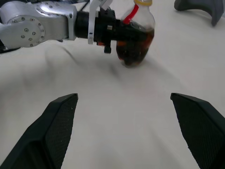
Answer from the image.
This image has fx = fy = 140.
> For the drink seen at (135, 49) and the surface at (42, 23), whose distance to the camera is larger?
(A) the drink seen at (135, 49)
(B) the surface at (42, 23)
(A)
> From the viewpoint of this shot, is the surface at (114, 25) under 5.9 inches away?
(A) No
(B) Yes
(A)
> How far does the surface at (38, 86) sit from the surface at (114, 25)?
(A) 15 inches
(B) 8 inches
(B)
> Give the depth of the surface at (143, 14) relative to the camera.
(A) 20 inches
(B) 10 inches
(B)
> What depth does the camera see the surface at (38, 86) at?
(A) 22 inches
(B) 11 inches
(B)
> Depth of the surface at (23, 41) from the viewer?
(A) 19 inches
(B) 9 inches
(B)
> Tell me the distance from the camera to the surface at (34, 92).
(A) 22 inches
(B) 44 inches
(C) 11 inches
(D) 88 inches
(C)
